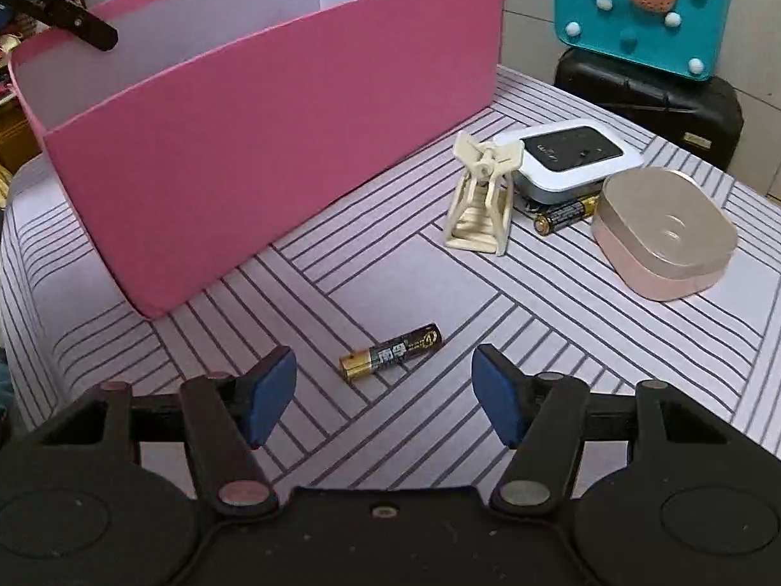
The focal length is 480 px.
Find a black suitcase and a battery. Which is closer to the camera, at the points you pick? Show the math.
Black suitcase: at (699, 117), depth ≈ 64.7 cm
Battery: at (359, 364), depth ≈ 19.3 cm
Compare the depths: 19.3 < 64.7
Closer: battery
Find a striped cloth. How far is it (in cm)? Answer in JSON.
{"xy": [780, 349], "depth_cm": 18.5}
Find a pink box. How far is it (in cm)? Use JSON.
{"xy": [260, 82], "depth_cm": 19.5}
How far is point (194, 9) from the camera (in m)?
0.337
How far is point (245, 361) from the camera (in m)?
0.203
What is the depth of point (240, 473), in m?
0.061
